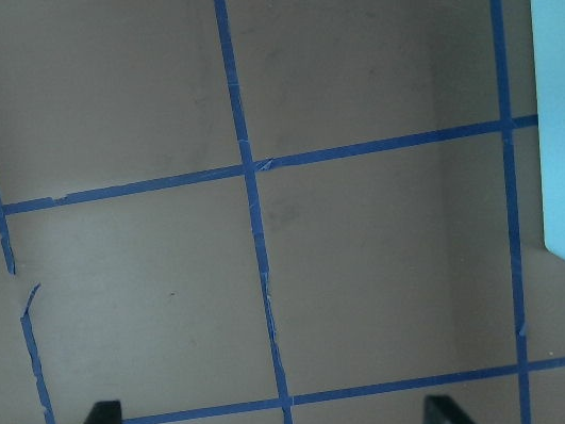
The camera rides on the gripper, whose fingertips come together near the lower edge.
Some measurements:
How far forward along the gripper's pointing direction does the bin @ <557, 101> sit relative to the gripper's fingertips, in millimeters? 262 mm
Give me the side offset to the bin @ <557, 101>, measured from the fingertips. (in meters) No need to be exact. 0.26 m right
